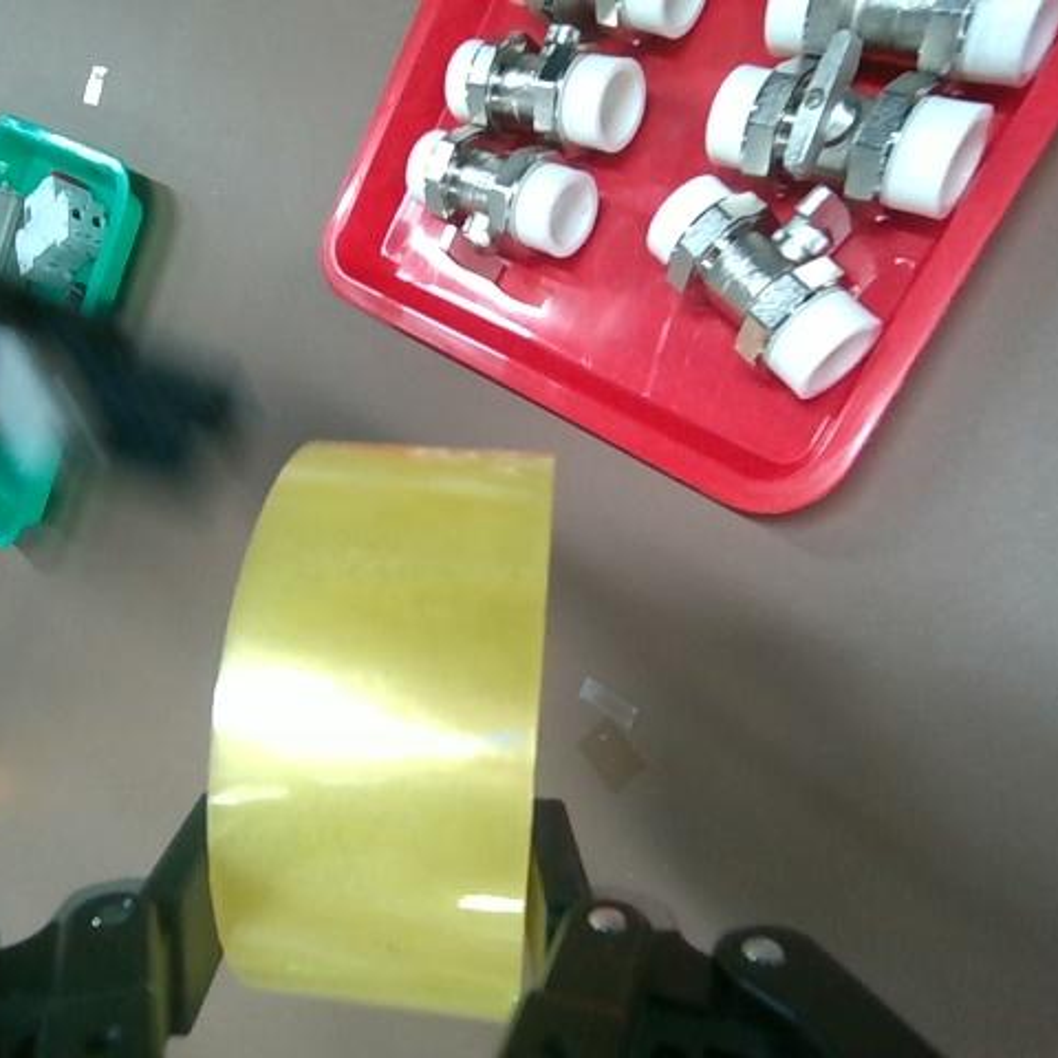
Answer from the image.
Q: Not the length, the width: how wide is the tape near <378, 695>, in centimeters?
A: 4.7 cm
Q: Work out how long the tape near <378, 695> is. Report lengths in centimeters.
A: 9.2 cm
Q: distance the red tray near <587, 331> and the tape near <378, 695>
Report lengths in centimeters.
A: 34.3 cm
